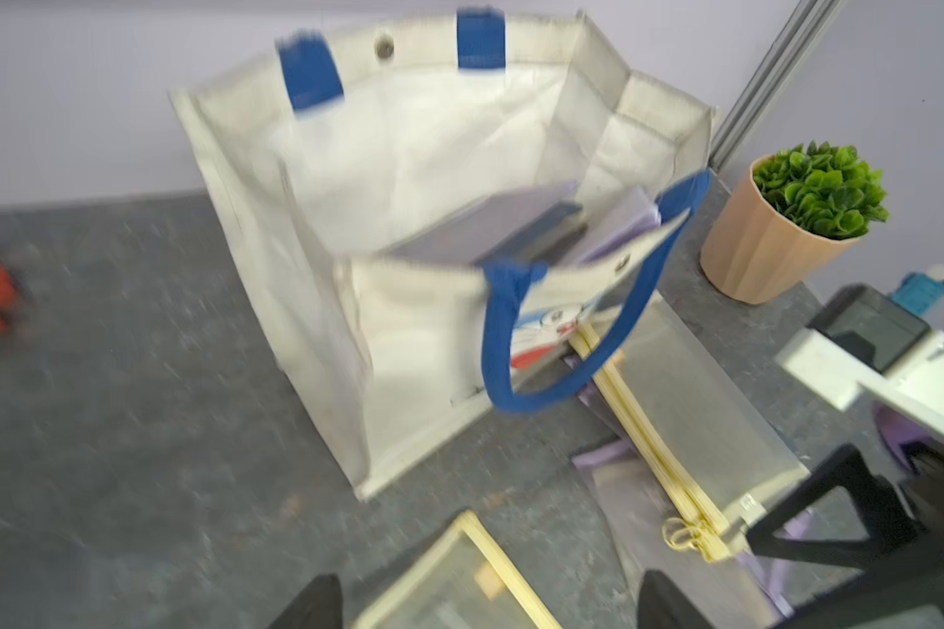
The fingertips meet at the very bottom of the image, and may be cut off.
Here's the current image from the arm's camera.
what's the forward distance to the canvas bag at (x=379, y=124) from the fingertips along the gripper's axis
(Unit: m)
0.303 m
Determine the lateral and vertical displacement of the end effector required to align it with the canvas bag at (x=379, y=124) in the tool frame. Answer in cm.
7.4 cm to the left, then 9.2 cm up
